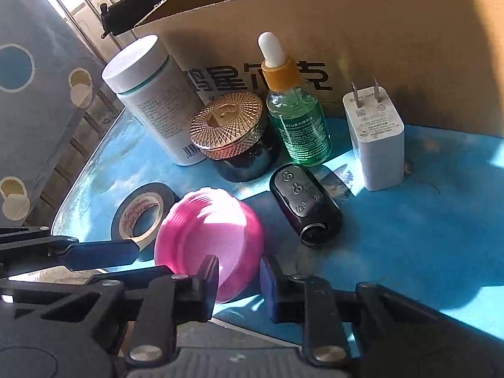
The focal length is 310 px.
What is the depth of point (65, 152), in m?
1.306
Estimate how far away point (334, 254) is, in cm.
17.6
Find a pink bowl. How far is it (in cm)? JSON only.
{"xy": [208, 221], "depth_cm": 20.5}
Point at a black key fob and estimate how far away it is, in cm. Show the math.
Position in the image: (308, 207)
Edges: (286, 217), (324, 189)
Apparent size = sqrt((324 - 286)^2 + (217 - 189)^2) = 47 px
Physical size: about 3.0 cm
Depth = focal length * physical size / apparent size = 310 * 3.0 / 47 = 19.8 cm
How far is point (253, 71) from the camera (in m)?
0.229
